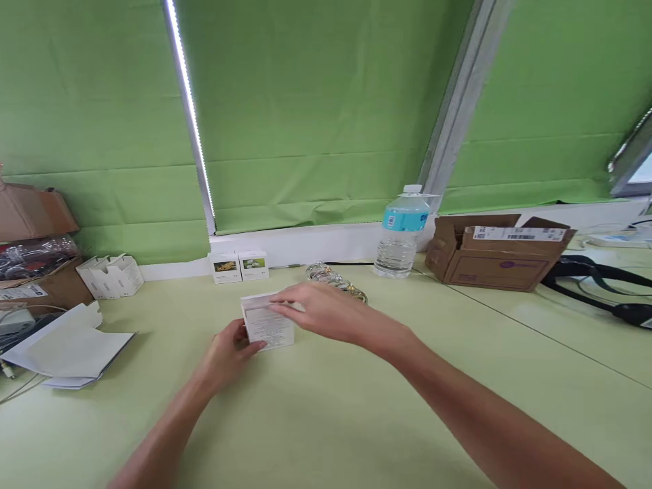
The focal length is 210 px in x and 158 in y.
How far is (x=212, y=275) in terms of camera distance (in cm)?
54.9

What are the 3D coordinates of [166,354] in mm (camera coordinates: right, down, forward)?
(-278, 267, 321)

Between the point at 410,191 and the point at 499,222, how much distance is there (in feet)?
0.89

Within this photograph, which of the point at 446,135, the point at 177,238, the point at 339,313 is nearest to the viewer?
the point at 339,313

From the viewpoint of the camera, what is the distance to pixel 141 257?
47.8 cm

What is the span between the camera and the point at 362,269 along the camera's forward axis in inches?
27.96

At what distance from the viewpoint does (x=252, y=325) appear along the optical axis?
1.081 ft

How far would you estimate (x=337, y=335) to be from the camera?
0.24m

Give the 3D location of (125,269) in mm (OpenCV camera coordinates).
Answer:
(-509, 89, 426)

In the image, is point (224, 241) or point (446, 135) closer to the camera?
point (224, 241)

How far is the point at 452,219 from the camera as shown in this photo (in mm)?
630

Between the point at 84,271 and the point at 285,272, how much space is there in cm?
55.5

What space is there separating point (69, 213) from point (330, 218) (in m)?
0.78

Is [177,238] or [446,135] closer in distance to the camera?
[177,238]

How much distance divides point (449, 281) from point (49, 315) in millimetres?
955

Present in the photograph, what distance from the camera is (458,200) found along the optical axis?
0.90m

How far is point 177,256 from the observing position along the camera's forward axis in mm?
510

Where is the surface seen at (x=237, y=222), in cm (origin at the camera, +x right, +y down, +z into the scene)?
(-27.5, -9.4, 63.6)

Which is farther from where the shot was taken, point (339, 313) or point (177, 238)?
point (177, 238)

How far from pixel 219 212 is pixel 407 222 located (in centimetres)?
50.6

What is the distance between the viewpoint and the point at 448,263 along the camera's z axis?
2.131 ft

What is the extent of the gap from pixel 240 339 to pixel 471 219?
0.64 m

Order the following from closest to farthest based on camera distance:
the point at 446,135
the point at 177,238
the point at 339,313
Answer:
the point at 339,313, the point at 177,238, the point at 446,135
